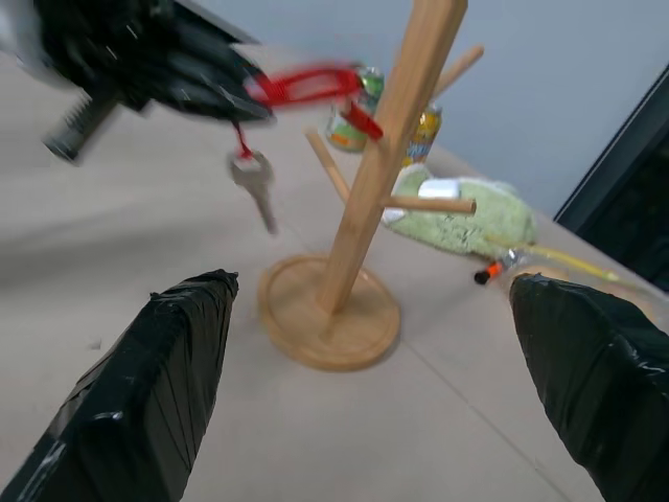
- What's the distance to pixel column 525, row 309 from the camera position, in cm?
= 10
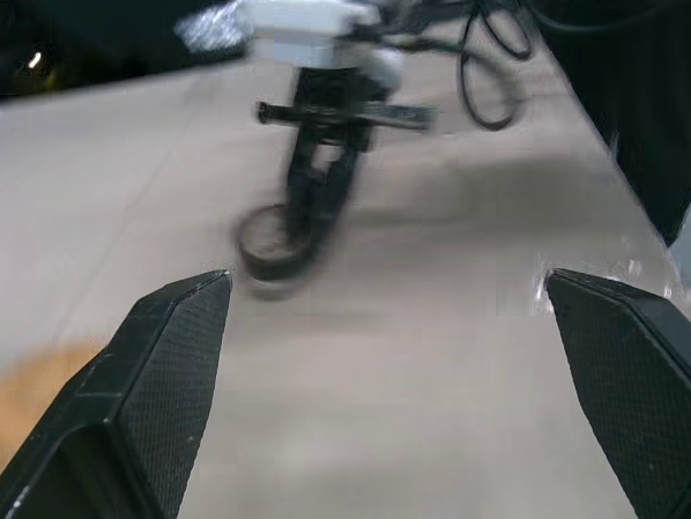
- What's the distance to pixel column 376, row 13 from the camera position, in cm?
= 21
